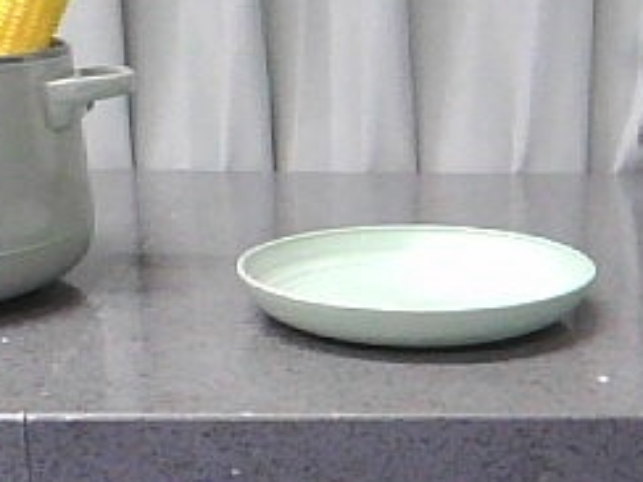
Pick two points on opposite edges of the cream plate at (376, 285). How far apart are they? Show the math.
Real size ≈ 17.7 cm
Edges: (249, 285), (588, 285)
Size in the image = 588 - 249 = 339 px
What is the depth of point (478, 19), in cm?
116.0
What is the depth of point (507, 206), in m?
1.038
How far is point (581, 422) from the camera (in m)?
0.594
